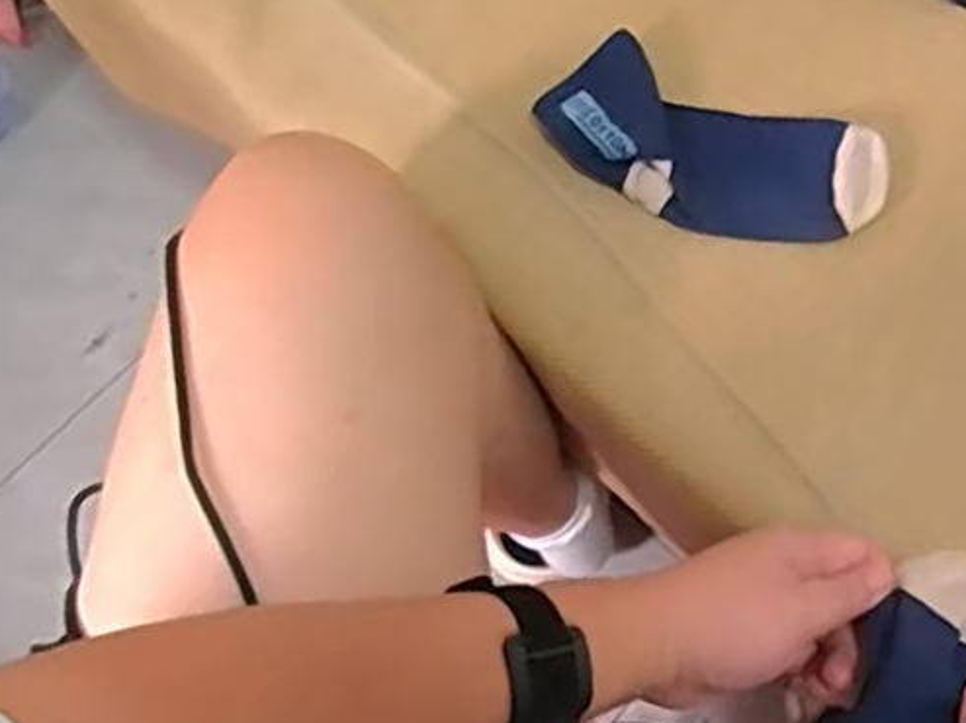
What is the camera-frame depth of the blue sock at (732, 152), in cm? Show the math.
Edges: (548, 89), (876, 219)
Physical size across the view: about 21.2 cm
Size in the image = sqrt((876 - 548)^2 + (219 - 89)^2) = 353 px
Focal length: about 1120 px
Distance from the camera = focal length * physical size / size in the image = 1120 * 21.2 / 353 = 67.3 cm
